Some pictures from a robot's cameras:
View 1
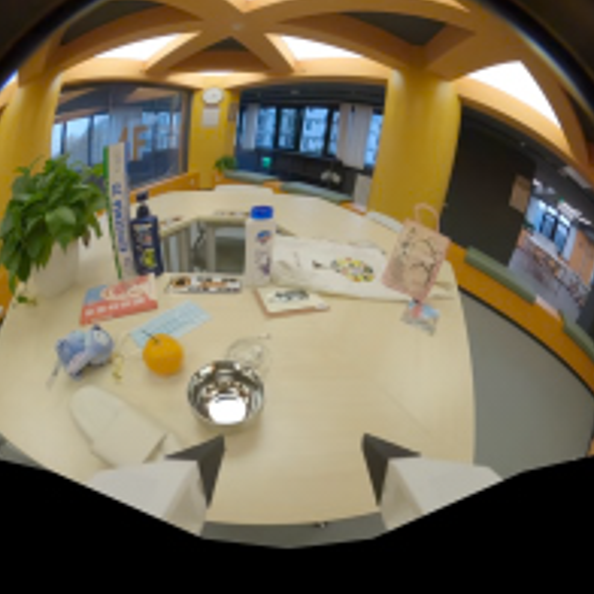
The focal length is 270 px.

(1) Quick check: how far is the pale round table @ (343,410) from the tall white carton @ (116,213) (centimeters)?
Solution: 67.6 cm
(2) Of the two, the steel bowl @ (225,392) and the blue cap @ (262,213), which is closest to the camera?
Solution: the steel bowl
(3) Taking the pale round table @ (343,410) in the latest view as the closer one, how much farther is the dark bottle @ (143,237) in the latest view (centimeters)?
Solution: 18.6 cm
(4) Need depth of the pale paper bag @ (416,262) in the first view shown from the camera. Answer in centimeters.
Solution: 70.9 cm
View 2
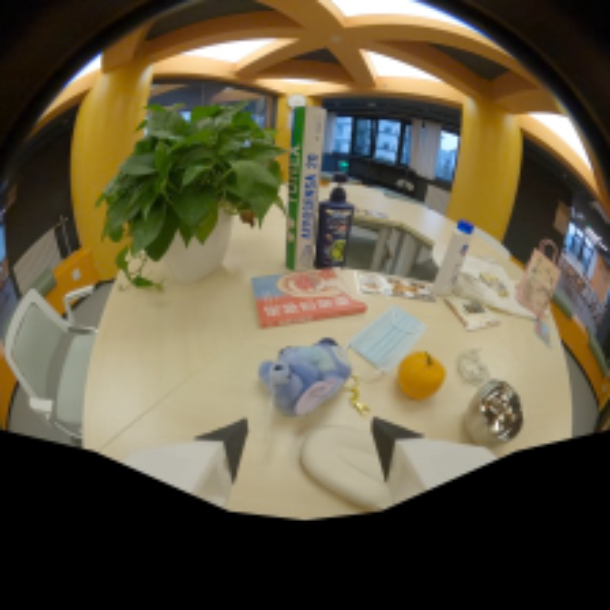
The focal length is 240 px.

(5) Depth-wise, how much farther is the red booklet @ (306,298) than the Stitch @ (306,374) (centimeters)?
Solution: 19.4 cm
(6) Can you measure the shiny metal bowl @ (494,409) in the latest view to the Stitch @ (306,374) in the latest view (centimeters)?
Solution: 26.4 cm
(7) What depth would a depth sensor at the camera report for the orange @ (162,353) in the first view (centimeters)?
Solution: 37.8 cm
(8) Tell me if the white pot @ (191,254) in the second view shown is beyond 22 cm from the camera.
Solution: yes
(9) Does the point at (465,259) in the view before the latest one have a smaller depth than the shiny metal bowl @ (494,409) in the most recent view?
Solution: no
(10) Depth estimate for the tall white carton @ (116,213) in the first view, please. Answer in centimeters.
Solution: 52.9 cm
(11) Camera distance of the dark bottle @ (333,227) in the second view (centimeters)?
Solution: 49.6 cm
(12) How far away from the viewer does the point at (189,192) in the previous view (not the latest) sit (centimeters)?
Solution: 154.8 cm
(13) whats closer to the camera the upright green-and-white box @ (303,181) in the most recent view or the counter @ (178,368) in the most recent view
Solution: the counter
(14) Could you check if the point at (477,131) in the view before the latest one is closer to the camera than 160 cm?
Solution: no
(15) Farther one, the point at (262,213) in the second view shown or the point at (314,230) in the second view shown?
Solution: the point at (314,230) in the second view shown
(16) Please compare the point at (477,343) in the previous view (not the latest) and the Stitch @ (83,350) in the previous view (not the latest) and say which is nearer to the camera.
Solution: the Stitch @ (83,350) in the previous view (not the latest)
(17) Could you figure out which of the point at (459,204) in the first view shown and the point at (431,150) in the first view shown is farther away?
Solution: the point at (459,204) in the first view shown
